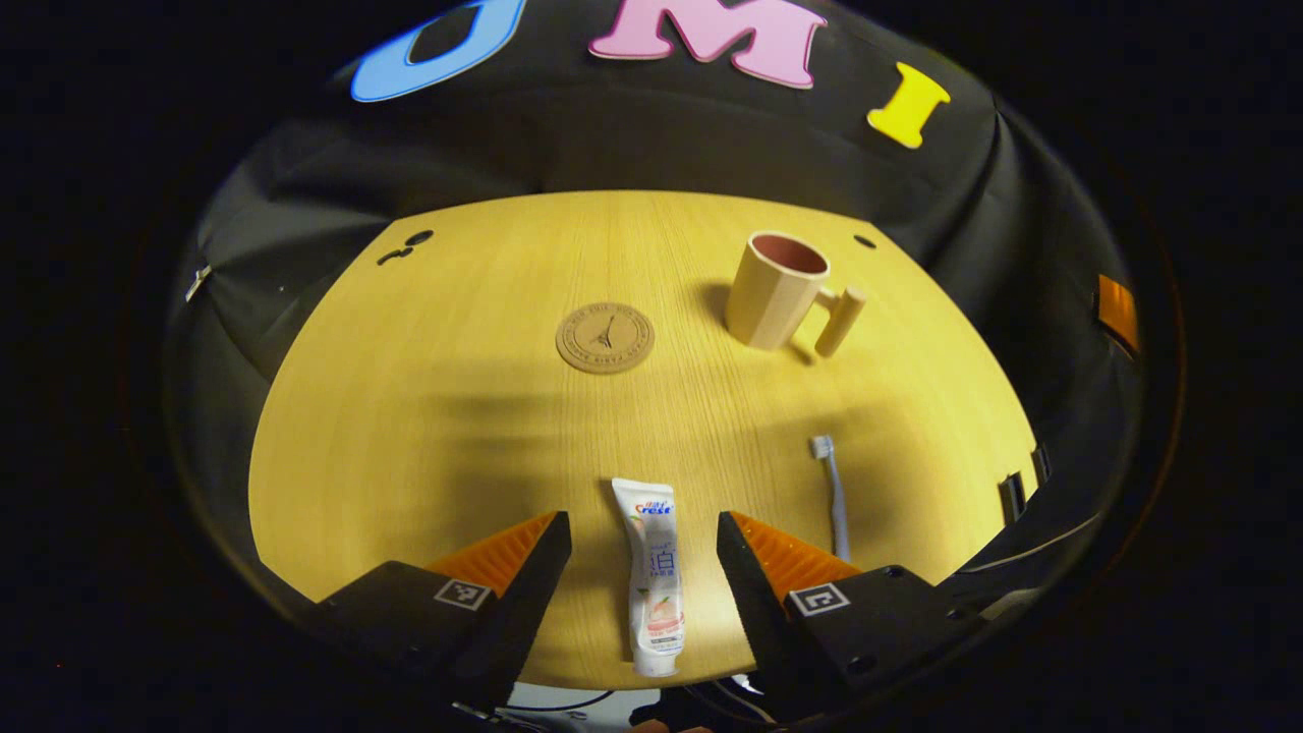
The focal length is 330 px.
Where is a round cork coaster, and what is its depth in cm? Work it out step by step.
Pixel: (604, 334)
Edges: (556, 337), (654, 337)
Apparent size = 654 - 556 = 98 px
True size ≈ 8.8 cm
Depth = focal length · true size / apparent size = 330 · 8.8 / 98 = 29.6 cm
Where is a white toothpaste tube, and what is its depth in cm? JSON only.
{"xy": [644, 500], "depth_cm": 18.8}
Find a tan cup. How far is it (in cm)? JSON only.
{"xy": [771, 312], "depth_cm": 26.1}
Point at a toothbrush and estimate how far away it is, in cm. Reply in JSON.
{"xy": [820, 444], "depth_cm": 23.0}
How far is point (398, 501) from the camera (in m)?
0.173
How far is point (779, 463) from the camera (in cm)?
22.4
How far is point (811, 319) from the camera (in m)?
0.332
